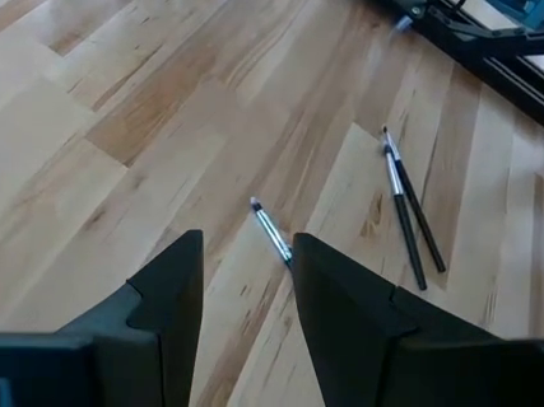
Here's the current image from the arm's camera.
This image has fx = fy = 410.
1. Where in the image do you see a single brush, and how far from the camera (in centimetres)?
(269, 232), 30.4 cm
